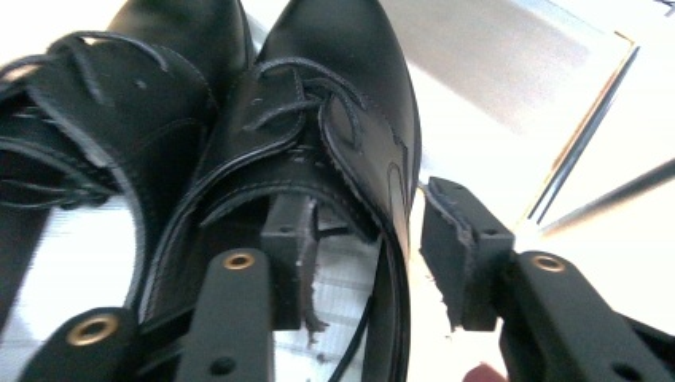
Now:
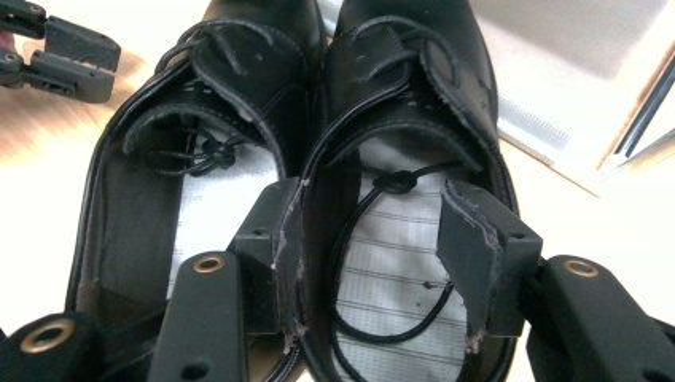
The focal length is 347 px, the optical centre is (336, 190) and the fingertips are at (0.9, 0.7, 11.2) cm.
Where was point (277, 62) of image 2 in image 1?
[167, 92]
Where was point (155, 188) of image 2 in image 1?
[5, 219]
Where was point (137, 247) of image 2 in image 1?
out of view
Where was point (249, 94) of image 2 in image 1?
[107, 132]
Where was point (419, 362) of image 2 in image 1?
out of view
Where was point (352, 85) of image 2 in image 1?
[240, 132]
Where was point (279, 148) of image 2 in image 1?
[139, 202]
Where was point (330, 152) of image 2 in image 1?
[202, 211]
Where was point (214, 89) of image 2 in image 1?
[55, 122]
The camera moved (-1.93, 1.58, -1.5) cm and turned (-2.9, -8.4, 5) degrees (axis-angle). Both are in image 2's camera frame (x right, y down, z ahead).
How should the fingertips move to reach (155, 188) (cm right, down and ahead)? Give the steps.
In image 1: (5, 219)
Lens distortion: small
Without the rotation = (5, 219) rotated by (2.9, 8.4, -5) degrees = (94, 222)
Disparity in x = 94 - 155 = -61 px
Pixels from centre = 94 - 336 = -242 px
Depth = (focal length * move right - pixels from centre * move ahead) / disparity = (347 * (-1.93) - (-242) * (-1.5)) / (-61) = (-669.71 - 363) / (-61) = -1032.71 / (-61) = 16.9 cm
Right of the camera = (x - centre x) * depth / focal length = (155 - 336) * 16.9 / 347 = -8.8 cm
Down from the camera = (y - centre y) * depth / focal length = (188 - 190) * 16.9 / 347 = -0.1 cm
Offset = (right, down, depth) - fingertips = (-8.8, -0.1, 16.9) - (0.9, 0.7, 11.2) = (-9.7, -0.8, 5.7) cm
Between the fingers? no
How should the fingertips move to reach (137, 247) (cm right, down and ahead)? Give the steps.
In image 1: out of view, so can't triangulate
Depth by eye ~ 15.9 cm
Right of the camera = (x - centre x) * depth / focal length = (137 - 336) * 15.9 / 347 = -9.1 cm
Down from the camera = (y - centre y) * depth / focal length = (247 - 190) * 15.9 / 347 = 2.6 cm
Offset = (right, down, depth) - fingertips = (-9.1, 2.6, 15.9) - (0.9, 0.7, 11.2) = (-10.0, 1.9, 4.7) cm
Between the fingers? no
